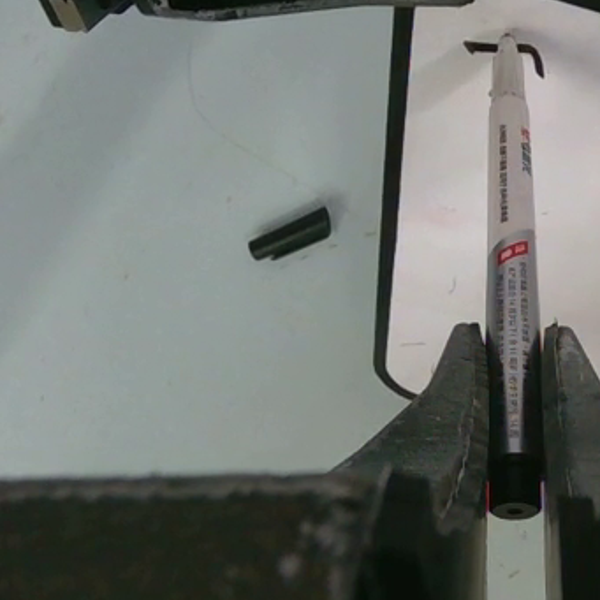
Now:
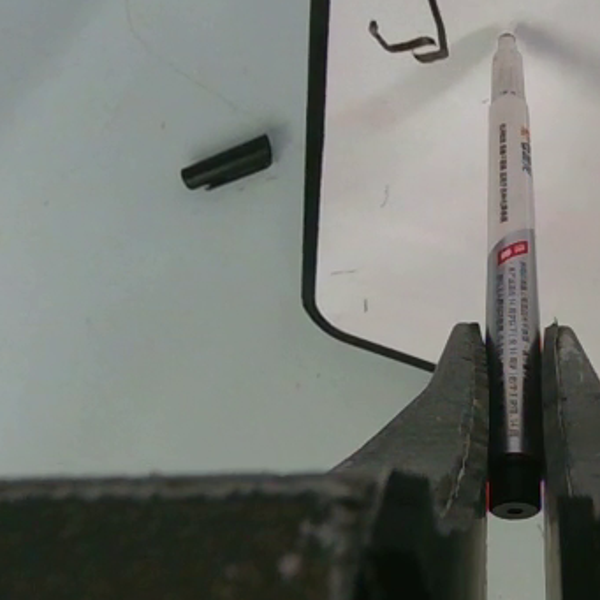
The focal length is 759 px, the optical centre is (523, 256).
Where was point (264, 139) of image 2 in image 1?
[323, 211]
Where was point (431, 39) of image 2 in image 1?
hidden
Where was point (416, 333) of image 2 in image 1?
hidden
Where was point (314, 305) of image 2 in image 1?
[384, 367]
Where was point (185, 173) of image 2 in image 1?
[252, 244]
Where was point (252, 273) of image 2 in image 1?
[319, 338]
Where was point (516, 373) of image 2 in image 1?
on the gripper
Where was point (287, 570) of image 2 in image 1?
on the gripper
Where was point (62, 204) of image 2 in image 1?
[141, 278]
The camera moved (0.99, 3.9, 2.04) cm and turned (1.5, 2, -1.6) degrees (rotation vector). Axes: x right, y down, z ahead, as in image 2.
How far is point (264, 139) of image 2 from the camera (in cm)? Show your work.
Same point in image 1: (323, 211)
Lens distortion: small
Corrected for the turn = (323, 211) rotated by (-1.5, -2, 1.6) degrees = (296, 225)
Disparity in y = 225 - 139 = 86 px
Pixels from centre = 225 - 256 = -31 px
Depth = (focal length × move down - pixels from centre × move ahead) / disparity = (759 × 3.9 - (-31) × 2.04) / 86 = (2960.1 - (-63.24)) / 86 = 3023.34 / 86 = 35.2 cm
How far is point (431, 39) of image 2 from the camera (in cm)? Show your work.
Same point in image 1: hidden, so can't triangulate
Depth ≈ 22.2 cm
